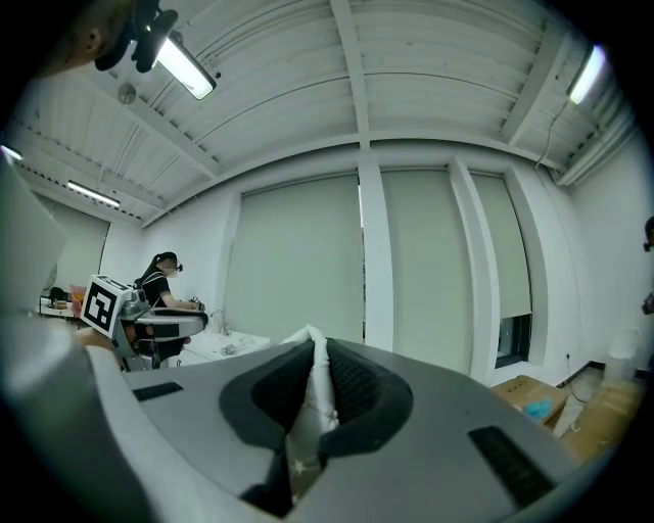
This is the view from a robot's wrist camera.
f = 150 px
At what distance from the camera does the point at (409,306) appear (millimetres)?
~1143 millimetres.
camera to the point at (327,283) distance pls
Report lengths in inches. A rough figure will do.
~53 inches.
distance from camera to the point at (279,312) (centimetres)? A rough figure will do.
~139 centimetres.
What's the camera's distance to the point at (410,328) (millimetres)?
~1104 millimetres.
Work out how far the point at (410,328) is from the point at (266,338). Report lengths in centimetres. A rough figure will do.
~127 centimetres.
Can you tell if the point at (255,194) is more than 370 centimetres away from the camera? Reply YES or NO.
NO.
